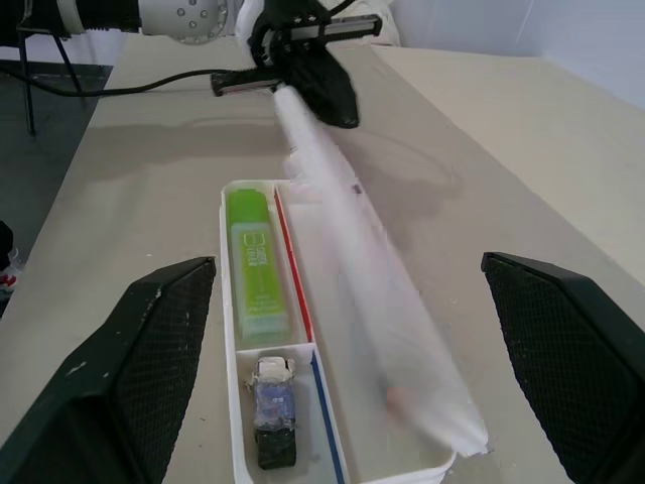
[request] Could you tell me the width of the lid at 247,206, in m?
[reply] approx. 0.026 metres
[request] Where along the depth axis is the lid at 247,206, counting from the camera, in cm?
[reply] approx. 25.7 centimetres
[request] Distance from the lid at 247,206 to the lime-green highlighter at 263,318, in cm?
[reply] approx. 8.5 centimetres
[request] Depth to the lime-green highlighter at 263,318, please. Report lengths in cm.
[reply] approx. 20.0 centimetres
